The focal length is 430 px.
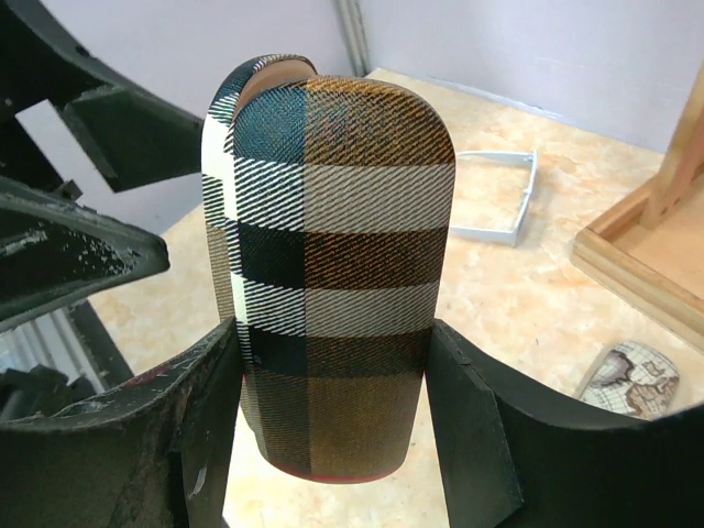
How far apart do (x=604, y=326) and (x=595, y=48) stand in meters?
0.37

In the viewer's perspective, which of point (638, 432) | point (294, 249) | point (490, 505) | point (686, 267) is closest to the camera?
point (638, 432)

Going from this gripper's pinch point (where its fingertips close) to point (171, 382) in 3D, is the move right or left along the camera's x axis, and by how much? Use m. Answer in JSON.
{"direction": "left", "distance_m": 0.034}

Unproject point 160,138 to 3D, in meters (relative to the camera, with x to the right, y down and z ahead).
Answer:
(-0.090, -0.061, 0.201)

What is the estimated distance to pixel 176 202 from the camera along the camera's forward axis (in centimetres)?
79.0

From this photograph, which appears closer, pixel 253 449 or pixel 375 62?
pixel 253 449

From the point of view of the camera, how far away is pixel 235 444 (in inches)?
19.07

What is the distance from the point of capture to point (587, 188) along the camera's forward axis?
57.6 centimetres

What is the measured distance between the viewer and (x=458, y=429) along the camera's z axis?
0.11 metres

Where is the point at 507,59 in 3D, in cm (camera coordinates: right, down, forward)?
(24.4, -32.6, 67.1)

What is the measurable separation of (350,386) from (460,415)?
3.2cm

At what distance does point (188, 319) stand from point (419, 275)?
0.56 meters

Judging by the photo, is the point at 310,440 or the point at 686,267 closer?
the point at 310,440

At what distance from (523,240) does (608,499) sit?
0.54 meters

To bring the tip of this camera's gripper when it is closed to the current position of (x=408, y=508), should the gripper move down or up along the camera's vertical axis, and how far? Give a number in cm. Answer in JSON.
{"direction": "down", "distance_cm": 20.8}

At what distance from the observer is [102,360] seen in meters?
0.61

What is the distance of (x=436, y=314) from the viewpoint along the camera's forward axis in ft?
1.71

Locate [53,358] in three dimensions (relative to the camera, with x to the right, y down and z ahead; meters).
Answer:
(-0.439, 0.133, 0.627)

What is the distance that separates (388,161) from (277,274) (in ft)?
0.13

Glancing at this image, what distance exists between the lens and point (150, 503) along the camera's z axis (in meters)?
0.07

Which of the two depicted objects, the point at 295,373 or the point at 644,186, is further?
the point at 644,186

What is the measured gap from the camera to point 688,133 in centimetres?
40.9

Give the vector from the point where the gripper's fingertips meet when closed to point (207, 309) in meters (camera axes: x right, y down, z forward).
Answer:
(-0.202, 0.040, 0.465)

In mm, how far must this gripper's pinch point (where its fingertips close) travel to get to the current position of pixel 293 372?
30

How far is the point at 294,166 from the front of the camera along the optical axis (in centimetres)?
10.2

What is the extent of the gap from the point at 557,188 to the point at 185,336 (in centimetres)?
55.2

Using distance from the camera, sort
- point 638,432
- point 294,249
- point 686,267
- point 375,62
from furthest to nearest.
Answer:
point 375,62, point 686,267, point 294,249, point 638,432
